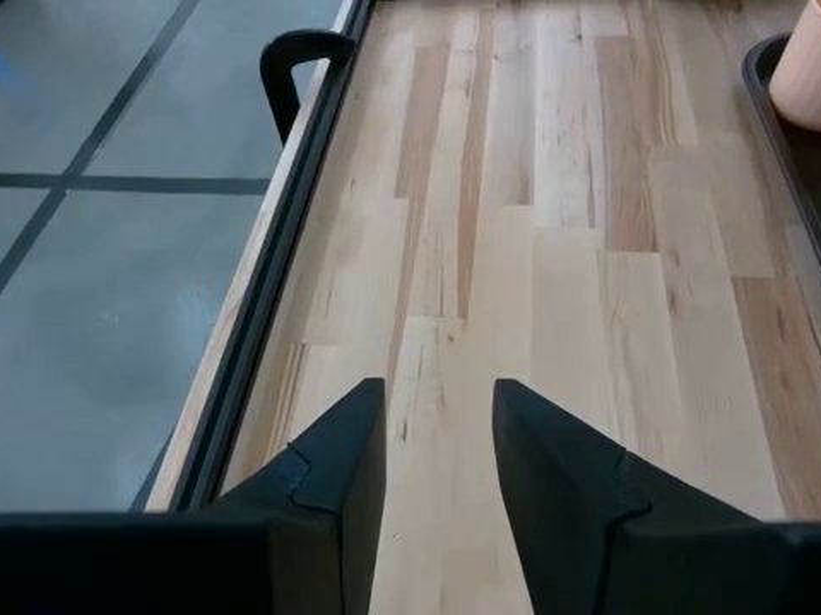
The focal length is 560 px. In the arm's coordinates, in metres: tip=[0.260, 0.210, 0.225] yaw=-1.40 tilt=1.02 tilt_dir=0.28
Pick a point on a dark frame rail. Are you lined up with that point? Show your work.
Dark frame rail: pixel (276, 291)
Going straight down, the gripper lands at: (501, 613)
Gap right in the picture ≈ -0.141 m
Gap up in the picture ≈ 0.216 m
Picture right, in the arm's axes = (cos(yaw), sin(yaw)) = (cos(-1.40), sin(-1.40)) = (0.170, -0.985)
Picture up, in the arm's axes = (-sin(yaw), cos(yaw)) = (0.985, 0.170)
Move = gap right × picture right + gap up × picture up = -0.141 × (0.170, -0.985) + 0.216 × (0.985, 0.170) = (0.189, 0.176) m
Target = tip + move = (0.260, 0.210) + (0.189, 0.176) = (0.449, 0.386) m
Distance to move = √(0.189² + 0.176²) = 0.258 m
Lined up (within 0.02 m)? 0.258 ≥ 0.02, so no
